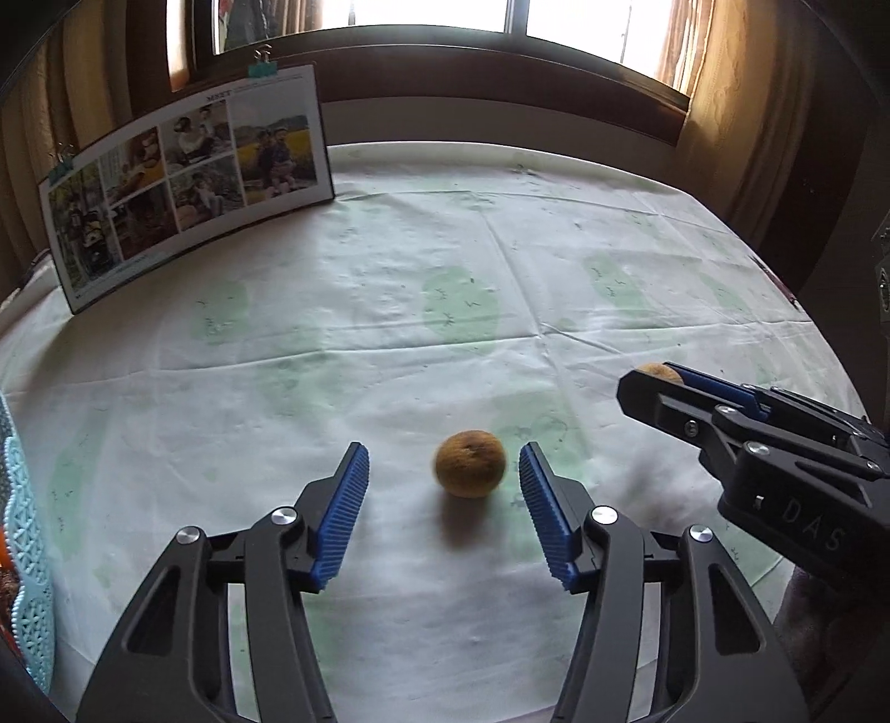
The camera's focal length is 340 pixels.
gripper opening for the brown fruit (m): 0.027
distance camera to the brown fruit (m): 0.116
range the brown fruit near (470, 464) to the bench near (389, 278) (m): 0.135
